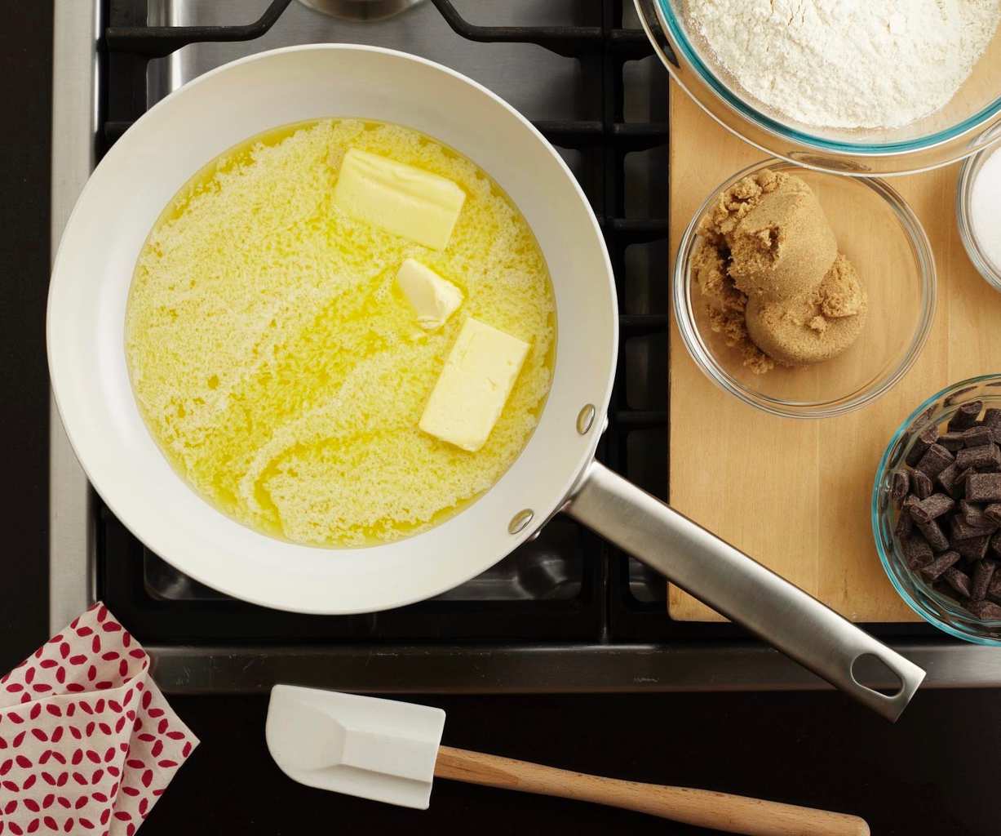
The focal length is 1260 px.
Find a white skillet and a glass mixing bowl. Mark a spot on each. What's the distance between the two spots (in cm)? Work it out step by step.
White skillet: pixel (529, 477), depth ≈ 58.2 cm
Glass mixing bowl: pixel (882, 277), depth ≈ 60.1 cm
Gap in the image plane ≈ 19.3 cm
Depth gap = 60.1 − 58.2 = 1.9 cm
Distance = √(gap in the image plane² + depth gap²) = √(19.3² + 1.9²) = 19.4 cm
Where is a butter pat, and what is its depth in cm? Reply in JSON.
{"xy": [398, 197], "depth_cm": 58.7}
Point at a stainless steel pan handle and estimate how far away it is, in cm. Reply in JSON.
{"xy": [739, 588], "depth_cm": 53.0}
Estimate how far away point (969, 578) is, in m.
0.59
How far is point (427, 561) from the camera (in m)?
0.58
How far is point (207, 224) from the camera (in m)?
0.59
